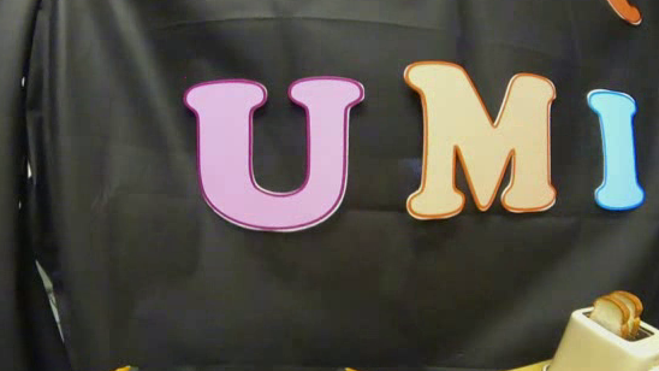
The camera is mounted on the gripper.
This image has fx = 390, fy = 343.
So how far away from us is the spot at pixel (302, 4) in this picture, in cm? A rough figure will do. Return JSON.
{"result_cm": 63}
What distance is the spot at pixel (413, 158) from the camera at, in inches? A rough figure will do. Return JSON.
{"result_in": 25}
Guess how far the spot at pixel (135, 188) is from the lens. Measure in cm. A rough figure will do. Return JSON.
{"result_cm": 58}
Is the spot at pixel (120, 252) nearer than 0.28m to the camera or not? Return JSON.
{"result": false}
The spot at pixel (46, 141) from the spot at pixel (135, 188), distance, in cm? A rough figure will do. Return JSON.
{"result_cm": 19}
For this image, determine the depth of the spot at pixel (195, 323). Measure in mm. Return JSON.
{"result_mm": 612}
